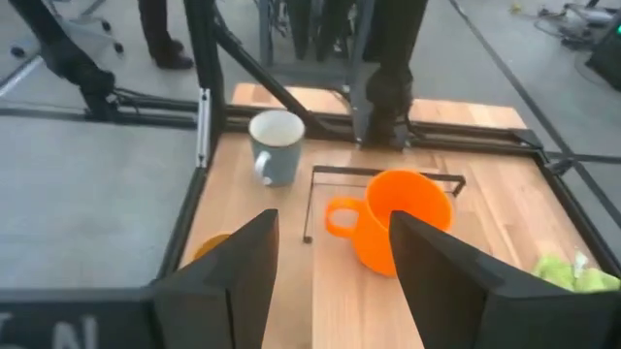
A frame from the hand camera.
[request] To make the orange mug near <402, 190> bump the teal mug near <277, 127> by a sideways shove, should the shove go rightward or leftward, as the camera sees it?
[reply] leftward
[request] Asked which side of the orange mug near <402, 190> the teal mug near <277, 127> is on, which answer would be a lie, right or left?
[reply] right
